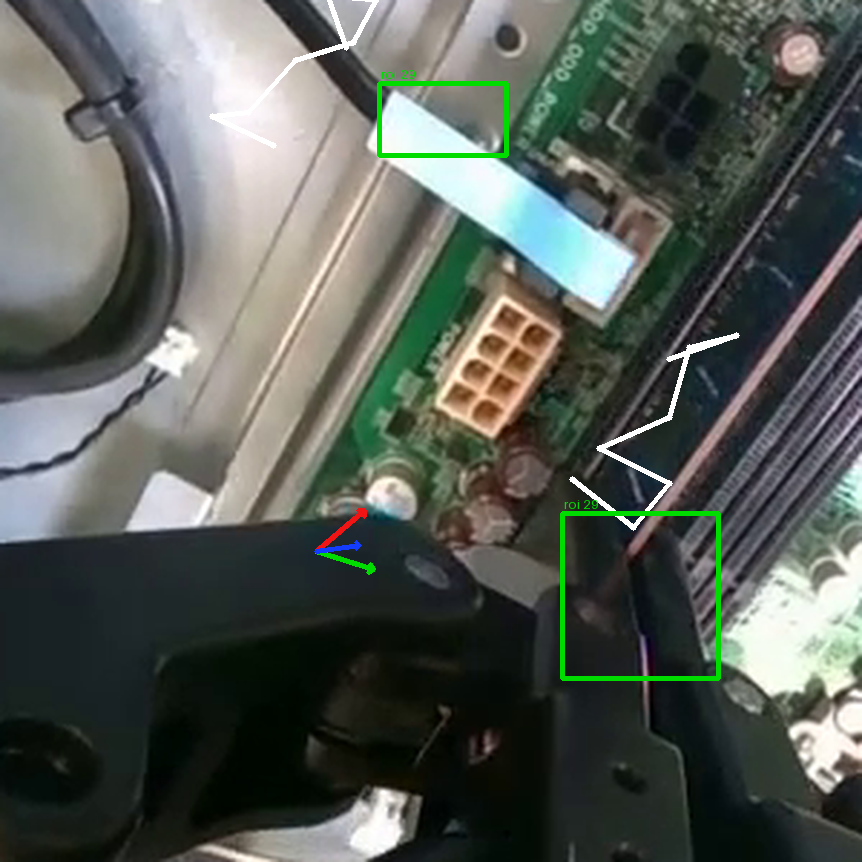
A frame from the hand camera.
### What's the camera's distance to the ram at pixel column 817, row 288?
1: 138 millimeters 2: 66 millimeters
1

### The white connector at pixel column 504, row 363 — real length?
20 millimeters

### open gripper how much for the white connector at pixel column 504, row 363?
12 millimeters

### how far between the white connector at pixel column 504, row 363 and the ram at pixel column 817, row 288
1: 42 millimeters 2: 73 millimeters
1

